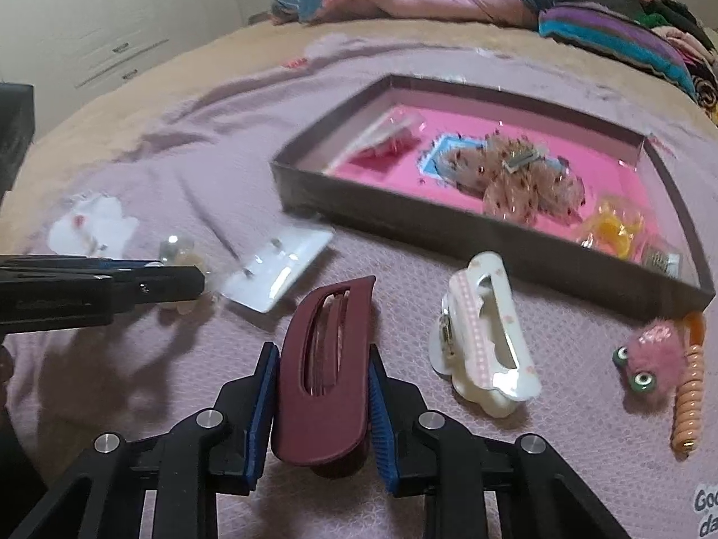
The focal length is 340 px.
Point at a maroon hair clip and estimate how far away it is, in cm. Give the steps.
Pixel: (324, 365)
Edges: (279, 372), (367, 377)
Apparent span = sqrt((367 - 279)**2 + (377 - 372)**2) = 88 px
Real span ~ 2.8 cm
Depth = focal length * real span / apparent span = 340 * 2.8 / 88 = 10.8 cm
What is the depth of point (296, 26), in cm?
115.0
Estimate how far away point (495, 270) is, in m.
0.15
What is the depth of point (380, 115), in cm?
33.9
